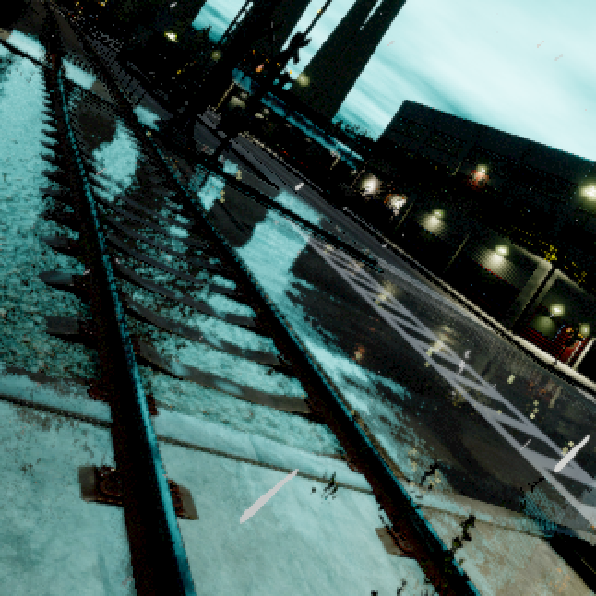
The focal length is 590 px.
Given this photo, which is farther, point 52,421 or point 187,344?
point 187,344

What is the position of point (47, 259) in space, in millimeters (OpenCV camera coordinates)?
(-2024, -379, 5447)

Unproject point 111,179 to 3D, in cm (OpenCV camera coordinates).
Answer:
(-278, -189, 968)

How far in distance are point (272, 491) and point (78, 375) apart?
268cm

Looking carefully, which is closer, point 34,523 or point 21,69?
point 34,523

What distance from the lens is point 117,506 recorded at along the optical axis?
10.5 feet

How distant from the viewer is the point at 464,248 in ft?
135

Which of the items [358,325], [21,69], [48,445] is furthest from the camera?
[21,69]

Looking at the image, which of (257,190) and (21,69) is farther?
(257,190)

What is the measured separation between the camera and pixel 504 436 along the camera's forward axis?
10407 mm

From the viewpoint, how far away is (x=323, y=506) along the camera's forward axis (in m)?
4.23

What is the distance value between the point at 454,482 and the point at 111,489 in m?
4.74

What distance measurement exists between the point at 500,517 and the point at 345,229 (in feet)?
91.9

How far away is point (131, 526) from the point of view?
3061 millimetres

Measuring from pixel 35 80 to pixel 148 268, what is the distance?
926 cm

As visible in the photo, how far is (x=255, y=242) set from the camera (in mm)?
13091

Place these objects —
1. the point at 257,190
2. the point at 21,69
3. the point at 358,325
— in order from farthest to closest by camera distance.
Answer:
the point at 257,190 → the point at 21,69 → the point at 358,325

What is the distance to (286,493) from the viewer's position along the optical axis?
4122mm

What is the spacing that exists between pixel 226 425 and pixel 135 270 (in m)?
2.54

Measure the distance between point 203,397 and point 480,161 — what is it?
183 ft

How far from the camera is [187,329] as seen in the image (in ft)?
19.2

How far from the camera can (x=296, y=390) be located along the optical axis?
6024 millimetres

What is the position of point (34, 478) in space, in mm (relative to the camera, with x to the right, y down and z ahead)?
(-1122, 764, 3065)
